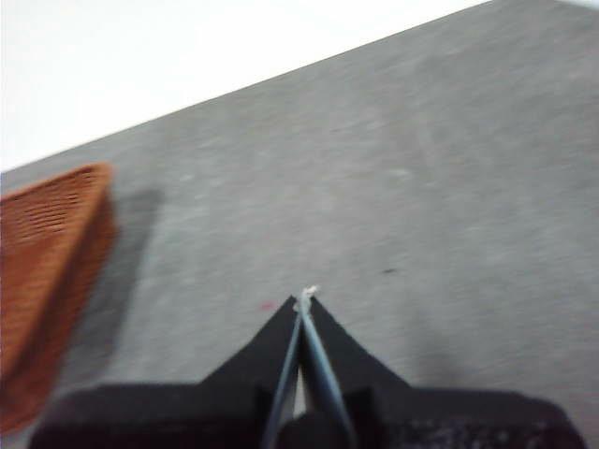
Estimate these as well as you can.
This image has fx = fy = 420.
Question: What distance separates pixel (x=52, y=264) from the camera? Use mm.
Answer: 311mm

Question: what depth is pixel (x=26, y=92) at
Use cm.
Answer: 66cm

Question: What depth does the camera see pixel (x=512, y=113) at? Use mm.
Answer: 392mm

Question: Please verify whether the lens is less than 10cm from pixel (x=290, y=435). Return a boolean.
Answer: true

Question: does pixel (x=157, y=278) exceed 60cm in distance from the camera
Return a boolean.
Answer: false

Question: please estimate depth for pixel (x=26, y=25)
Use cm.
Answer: 61cm

